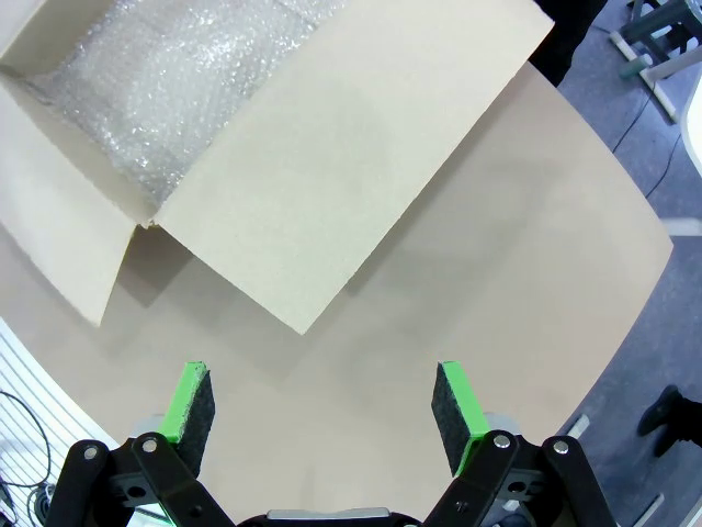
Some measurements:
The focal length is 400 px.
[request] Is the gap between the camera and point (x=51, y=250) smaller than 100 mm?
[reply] No.
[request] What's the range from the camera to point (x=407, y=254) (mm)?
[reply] 361
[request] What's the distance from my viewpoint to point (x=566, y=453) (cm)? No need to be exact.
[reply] 8
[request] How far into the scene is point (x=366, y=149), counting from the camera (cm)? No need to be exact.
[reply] 26
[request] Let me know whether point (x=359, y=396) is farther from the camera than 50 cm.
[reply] No.
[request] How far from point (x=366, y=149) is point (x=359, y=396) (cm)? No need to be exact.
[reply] 23
